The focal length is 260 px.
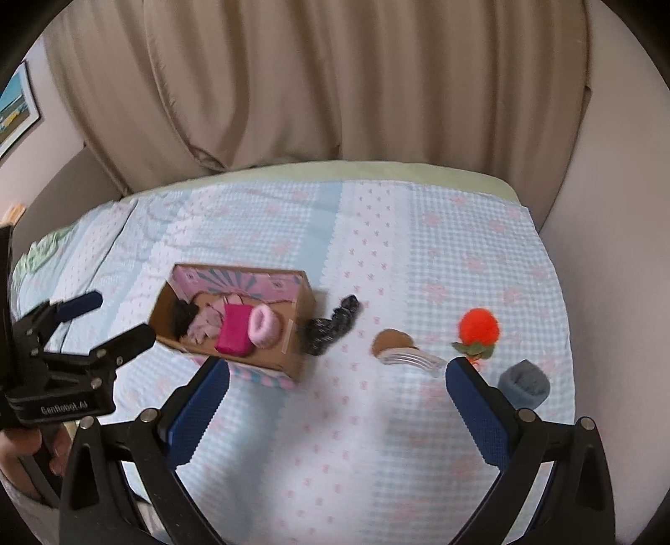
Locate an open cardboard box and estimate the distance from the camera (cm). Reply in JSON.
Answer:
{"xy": [293, 335], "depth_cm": 37.6}

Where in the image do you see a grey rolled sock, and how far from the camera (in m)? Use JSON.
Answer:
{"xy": [523, 382], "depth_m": 0.283}

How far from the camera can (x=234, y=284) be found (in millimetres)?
487

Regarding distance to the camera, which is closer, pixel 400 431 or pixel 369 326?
pixel 400 431

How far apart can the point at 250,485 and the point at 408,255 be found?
20.93 inches

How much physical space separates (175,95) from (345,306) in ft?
2.957

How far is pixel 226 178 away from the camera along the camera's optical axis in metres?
0.836

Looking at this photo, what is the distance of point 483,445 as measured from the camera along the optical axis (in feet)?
0.223

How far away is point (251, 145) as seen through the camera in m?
0.784

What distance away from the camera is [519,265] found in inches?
18.17

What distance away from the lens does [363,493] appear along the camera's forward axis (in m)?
0.291

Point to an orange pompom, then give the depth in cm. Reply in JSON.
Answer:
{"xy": [479, 327], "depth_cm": 36.7}

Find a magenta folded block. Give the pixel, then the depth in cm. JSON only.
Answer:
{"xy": [234, 335], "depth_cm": 43.1}

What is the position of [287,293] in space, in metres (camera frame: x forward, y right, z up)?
(0.469, -0.091, -0.016)

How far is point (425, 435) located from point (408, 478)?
0.246ft

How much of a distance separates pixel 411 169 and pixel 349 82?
1.085ft

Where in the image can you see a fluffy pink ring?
(264, 326)

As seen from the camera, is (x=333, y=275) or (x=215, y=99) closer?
(x=333, y=275)

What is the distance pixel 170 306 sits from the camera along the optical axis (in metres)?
0.462

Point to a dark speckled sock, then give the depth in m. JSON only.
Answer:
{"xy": [333, 325], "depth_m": 0.423}

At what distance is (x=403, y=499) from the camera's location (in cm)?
27.4

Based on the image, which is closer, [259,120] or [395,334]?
[395,334]

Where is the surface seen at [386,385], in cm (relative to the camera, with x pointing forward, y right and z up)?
(38.9, 8.1, -16.1)
